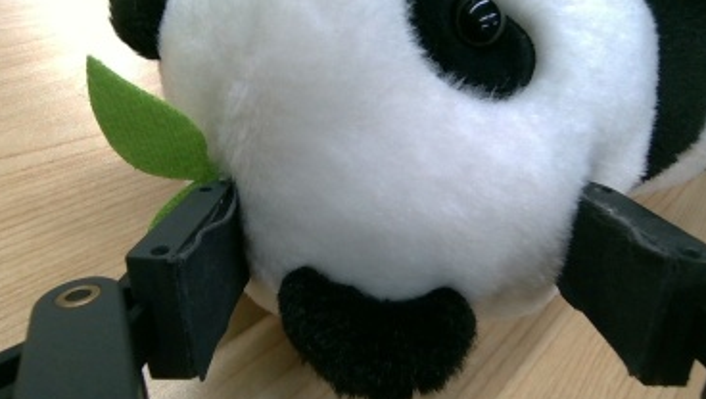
Camera-to-point at (73, 275) range?
a) 63 mm
b) 123 mm
=> b)
Quick one: depth of the green leaf near (146, 129)?
a) 94 mm
b) 54 mm
=> a)
Does the point at (206, 137) fall at a range of less than 180 mm from the camera?
a) Yes
b) No
=> a)
Give the 3D distance separating the point at (430, 77) and the green leaf near (146, 129).
a) 124 mm
b) 64 mm
c) 33 mm
=> b)
Tell me if the point at (430, 77) is beyond 100 mm from the camera.
a) No
b) Yes
=> a)
Not the pixel distance, the real one: how far is the point at (281, 248) from the point at (141, 323)?
a) 18 mm
b) 29 mm
=> b)
What is the distance between the camera and the point at (281, 248)?
a) 56 mm
b) 86 mm
=> b)
